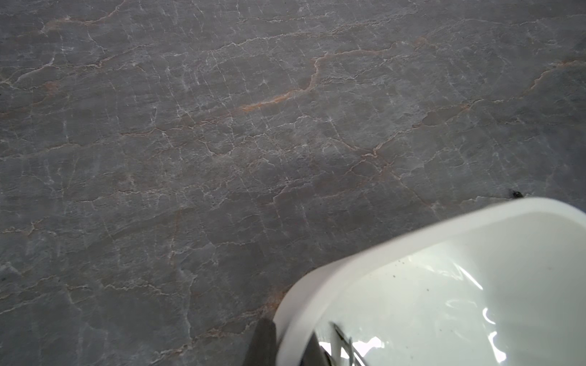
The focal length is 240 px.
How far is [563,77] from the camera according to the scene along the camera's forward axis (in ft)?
1.043

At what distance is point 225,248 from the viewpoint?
0.184 m

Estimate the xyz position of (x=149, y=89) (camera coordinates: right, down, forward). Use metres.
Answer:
(-0.143, -0.087, 0.236)

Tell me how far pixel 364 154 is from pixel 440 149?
0.079 m

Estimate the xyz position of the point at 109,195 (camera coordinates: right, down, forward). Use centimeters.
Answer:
(-15.2, 1.0, 18.9)

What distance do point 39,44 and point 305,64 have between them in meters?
0.283

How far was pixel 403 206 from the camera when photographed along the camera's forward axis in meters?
0.220

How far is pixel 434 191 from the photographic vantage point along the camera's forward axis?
0.230 meters

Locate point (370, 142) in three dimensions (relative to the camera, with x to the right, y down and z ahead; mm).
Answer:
(74, -37, 243)

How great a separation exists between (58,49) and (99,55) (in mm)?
44

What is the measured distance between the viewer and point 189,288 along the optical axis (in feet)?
0.557

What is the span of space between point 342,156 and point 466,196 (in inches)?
4.61

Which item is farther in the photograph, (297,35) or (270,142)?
(297,35)

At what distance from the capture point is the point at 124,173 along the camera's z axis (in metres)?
0.198

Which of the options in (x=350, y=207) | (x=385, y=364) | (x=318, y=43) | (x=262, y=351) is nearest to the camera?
(x=262, y=351)

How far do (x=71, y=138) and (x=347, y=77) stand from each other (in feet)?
0.905

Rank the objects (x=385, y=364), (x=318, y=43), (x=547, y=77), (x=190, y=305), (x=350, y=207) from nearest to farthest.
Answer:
(x=385, y=364), (x=190, y=305), (x=350, y=207), (x=318, y=43), (x=547, y=77)

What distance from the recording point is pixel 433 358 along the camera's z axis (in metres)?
0.149

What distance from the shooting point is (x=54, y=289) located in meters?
0.157

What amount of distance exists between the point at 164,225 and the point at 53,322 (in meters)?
0.090

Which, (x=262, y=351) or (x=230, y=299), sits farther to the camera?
(x=230, y=299)

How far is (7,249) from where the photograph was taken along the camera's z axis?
0.163m

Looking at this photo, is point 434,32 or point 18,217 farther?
point 434,32
